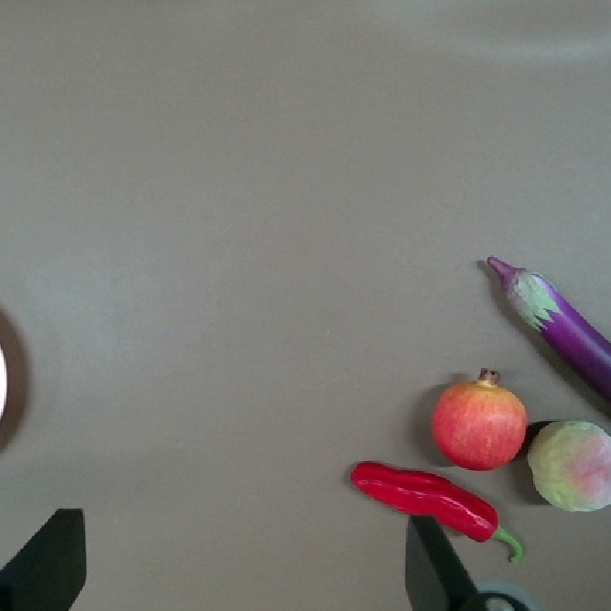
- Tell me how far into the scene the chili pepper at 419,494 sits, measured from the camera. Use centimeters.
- 48.9cm
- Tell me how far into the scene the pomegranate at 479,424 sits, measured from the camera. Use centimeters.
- 44.8cm
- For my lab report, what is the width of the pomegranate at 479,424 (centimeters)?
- 7.6cm
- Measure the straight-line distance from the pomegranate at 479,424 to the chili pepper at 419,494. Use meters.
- 0.090m
